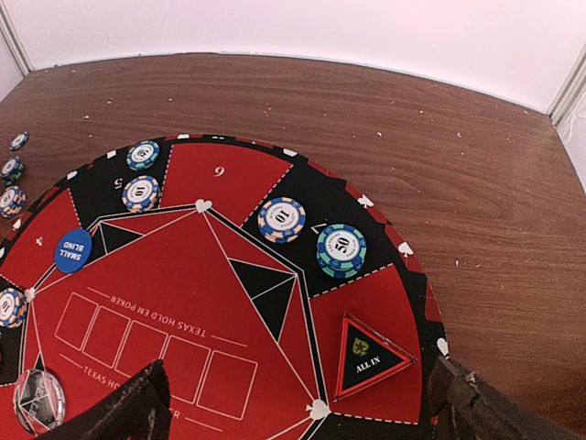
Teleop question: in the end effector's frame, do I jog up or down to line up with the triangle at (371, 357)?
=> down
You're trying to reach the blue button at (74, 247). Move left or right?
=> left
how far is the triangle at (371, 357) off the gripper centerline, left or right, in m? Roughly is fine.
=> 0.05 m to the right
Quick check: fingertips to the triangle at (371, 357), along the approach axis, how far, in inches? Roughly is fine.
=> ~3 in
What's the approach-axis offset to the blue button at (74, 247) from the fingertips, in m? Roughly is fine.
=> ~0.16 m
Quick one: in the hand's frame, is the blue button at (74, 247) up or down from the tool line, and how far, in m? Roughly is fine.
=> 0.04 m down
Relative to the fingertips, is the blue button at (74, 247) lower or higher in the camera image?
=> higher
